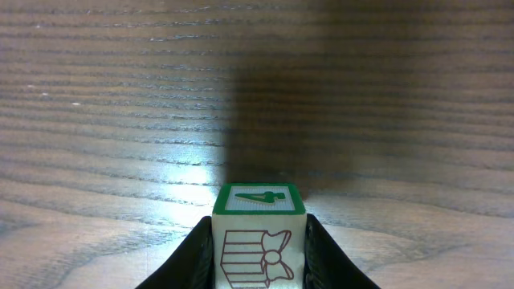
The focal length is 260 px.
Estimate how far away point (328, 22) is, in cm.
9.4
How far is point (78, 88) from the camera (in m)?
0.11
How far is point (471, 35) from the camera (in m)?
0.09
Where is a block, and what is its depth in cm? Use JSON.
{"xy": [259, 216], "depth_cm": 8.1}
